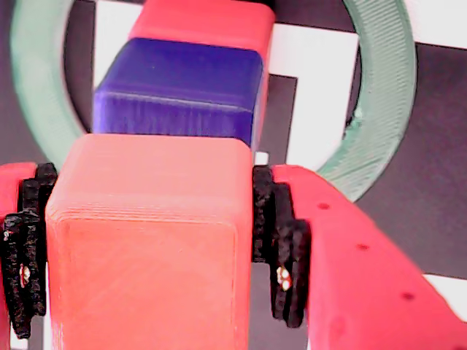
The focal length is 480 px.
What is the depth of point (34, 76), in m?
0.211
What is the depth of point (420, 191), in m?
0.208
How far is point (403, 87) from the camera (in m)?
0.193
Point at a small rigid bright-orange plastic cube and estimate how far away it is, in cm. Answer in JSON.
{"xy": [148, 213], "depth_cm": 10.0}
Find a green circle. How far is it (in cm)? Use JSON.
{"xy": [375, 133], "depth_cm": 20.1}
